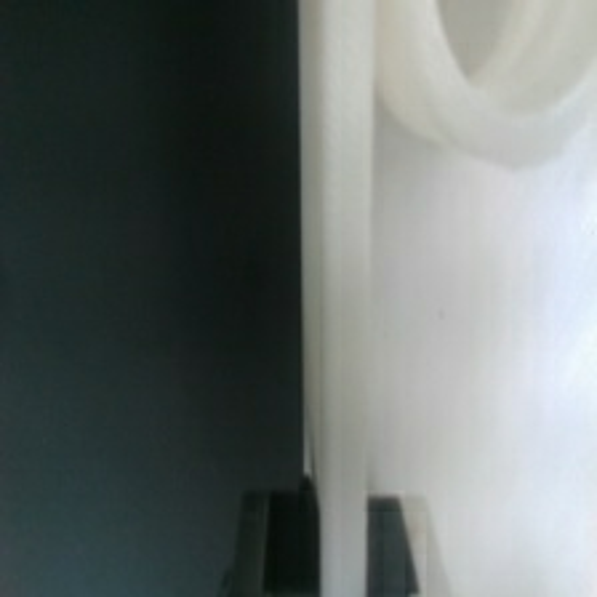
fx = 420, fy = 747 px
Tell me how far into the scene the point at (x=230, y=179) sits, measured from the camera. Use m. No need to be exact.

0.12 metres, roughly.

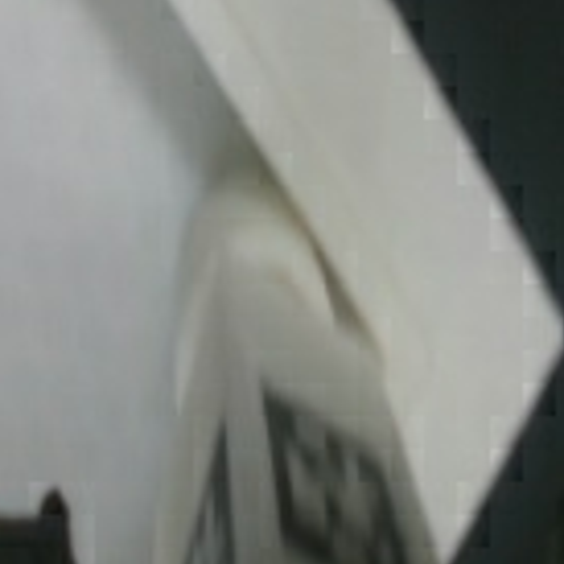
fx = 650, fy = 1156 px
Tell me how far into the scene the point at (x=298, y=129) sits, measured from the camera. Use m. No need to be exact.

0.12 metres, roughly.

